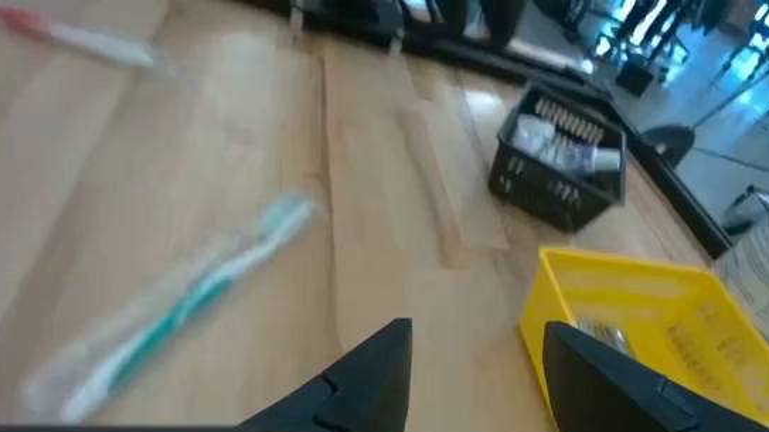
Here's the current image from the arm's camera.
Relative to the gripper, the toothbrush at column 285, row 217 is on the left.
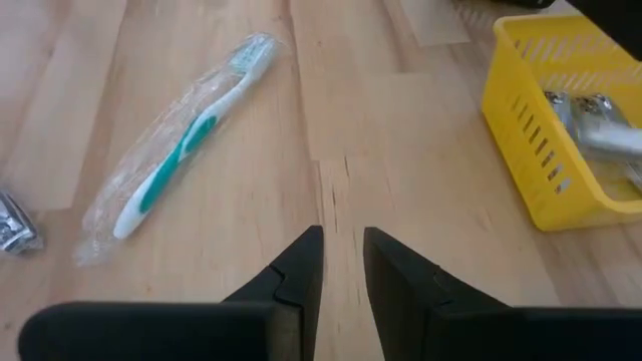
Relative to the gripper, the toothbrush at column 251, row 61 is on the left.
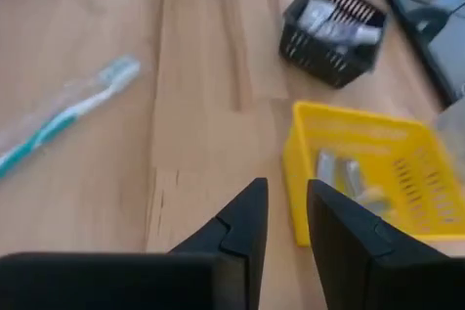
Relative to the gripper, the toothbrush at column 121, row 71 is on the left.
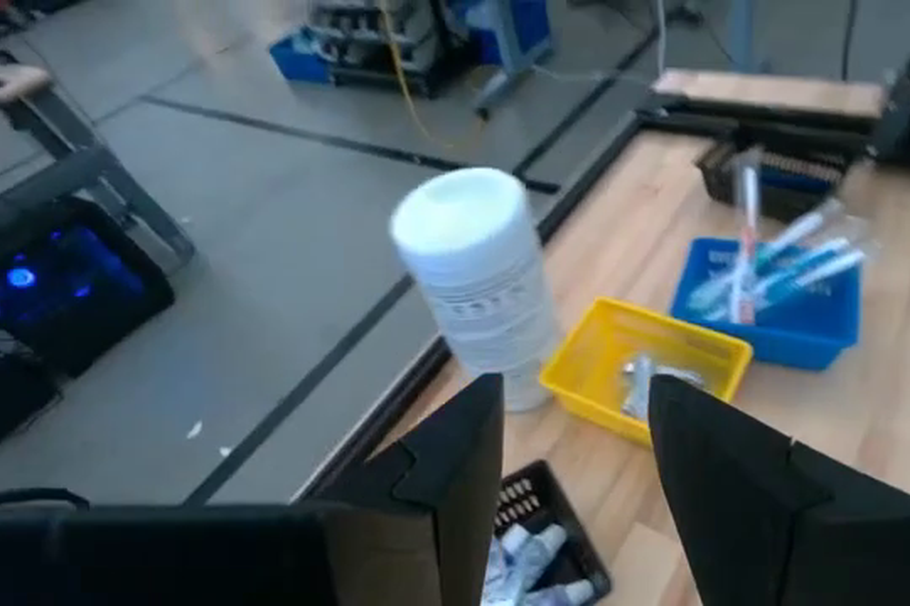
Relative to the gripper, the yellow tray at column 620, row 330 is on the right.
